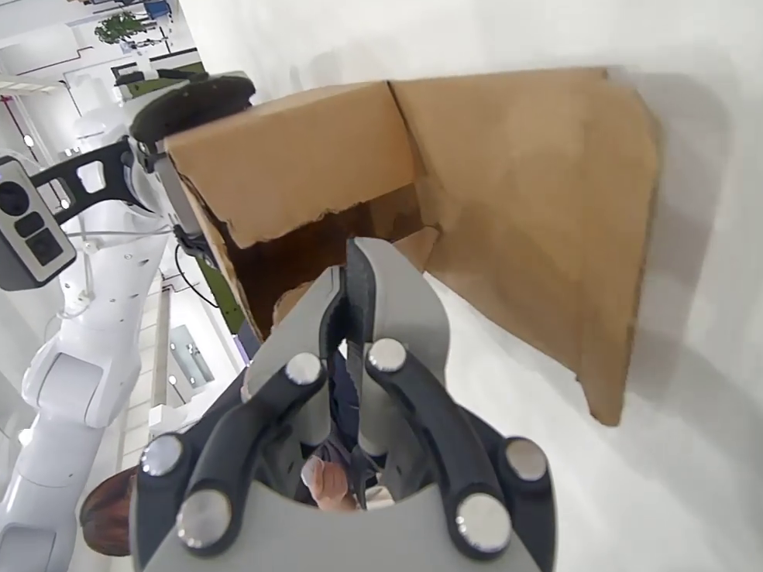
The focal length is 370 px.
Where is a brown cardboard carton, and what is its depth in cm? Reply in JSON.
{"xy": [531, 173], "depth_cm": 9.1}
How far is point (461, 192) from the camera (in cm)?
12.1
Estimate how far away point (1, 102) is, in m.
5.34
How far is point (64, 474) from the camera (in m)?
0.42
